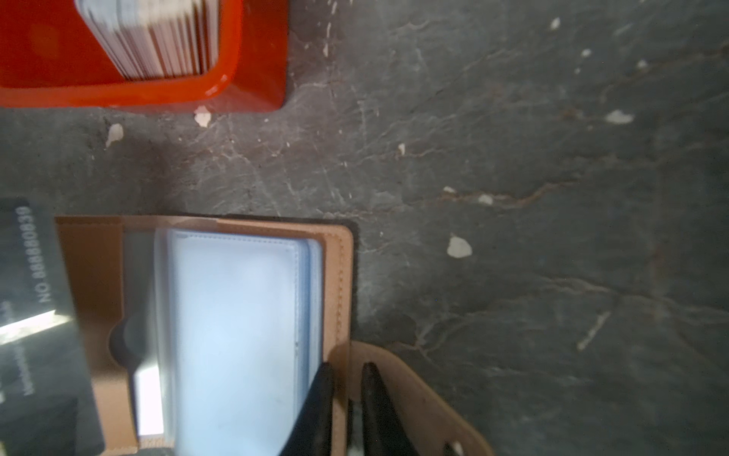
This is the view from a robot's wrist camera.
Operator: Would rotating the camera to the left push the black VIP credit card located at 49,415 further from the centre of view?
Robot: no
Operator: Would taping a card over the left half of the image leave the black VIP credit card located at 49,415 mostly uncovered?
Robot: no
